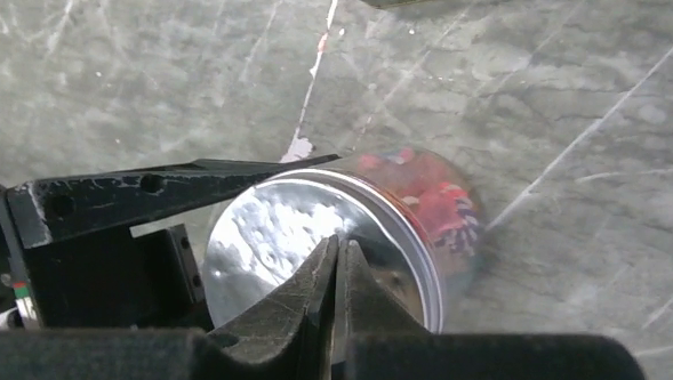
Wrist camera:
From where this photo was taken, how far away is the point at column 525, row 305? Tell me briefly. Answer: Looks like 23.3 centimetres.
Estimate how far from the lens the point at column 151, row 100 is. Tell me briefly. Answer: 31.0 centimetres.
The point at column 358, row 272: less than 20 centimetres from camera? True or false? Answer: True
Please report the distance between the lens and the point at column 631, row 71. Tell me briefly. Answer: Roughly 19.6 centimetres.
